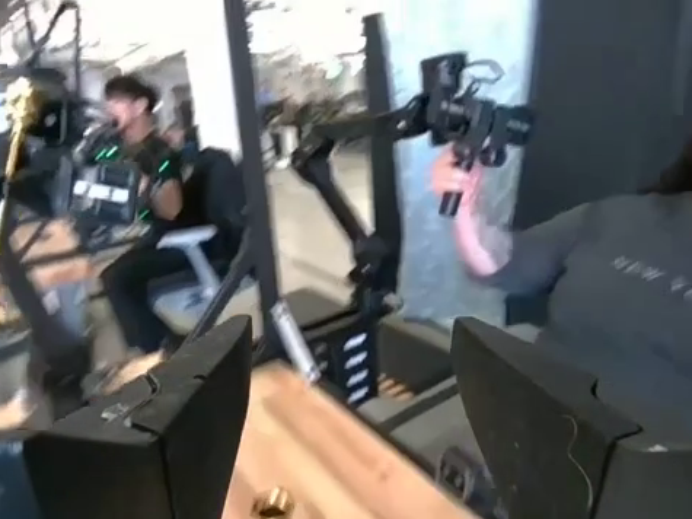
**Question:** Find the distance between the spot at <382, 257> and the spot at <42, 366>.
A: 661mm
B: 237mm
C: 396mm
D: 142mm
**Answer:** A

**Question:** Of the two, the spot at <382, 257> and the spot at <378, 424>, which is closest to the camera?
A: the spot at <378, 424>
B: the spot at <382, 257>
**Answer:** A

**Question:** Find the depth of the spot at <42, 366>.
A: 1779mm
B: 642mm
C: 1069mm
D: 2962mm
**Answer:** B

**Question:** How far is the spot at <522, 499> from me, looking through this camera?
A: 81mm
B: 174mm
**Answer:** A

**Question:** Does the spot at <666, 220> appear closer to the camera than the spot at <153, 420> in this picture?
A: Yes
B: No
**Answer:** B

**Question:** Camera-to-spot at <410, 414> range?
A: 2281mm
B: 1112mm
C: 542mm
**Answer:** A

